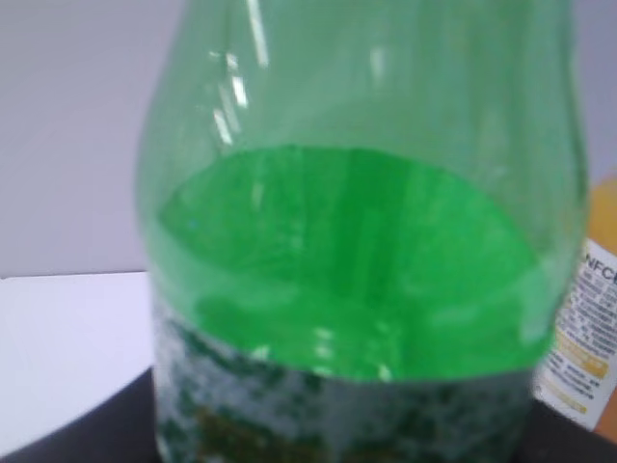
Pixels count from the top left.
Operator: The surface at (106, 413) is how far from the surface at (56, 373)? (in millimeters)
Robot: approx. 115 millimeters
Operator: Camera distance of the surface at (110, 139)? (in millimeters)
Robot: approx. 254 millimeters
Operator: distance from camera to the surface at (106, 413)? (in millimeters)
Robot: approx. 74 millimeters
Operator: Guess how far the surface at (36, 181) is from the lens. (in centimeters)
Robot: approx. 24.5 centimeters
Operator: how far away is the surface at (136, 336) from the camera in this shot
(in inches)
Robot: approx. 7.7 inches
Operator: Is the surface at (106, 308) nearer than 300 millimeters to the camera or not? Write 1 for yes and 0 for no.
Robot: 1
